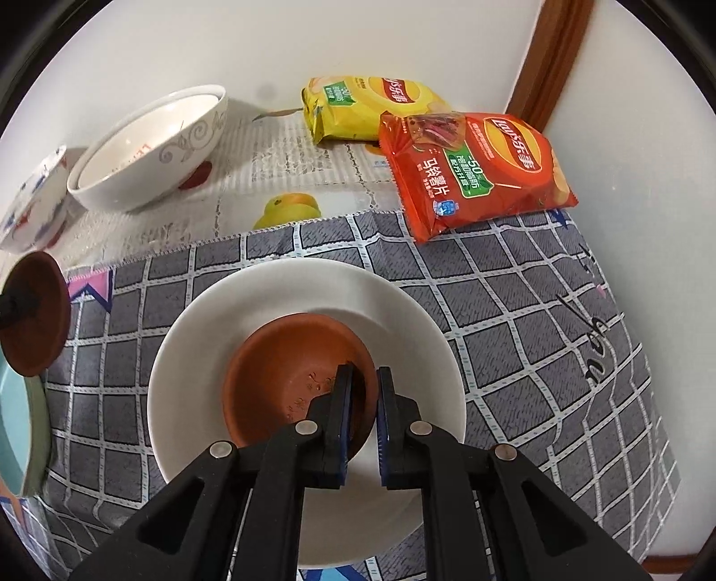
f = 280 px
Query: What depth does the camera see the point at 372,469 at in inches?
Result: 4.5 inches.
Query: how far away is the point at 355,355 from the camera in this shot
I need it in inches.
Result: 4.5 inches.
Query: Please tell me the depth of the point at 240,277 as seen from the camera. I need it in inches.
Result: 4.2 inches.
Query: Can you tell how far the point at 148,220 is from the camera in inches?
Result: 7.2 inches.
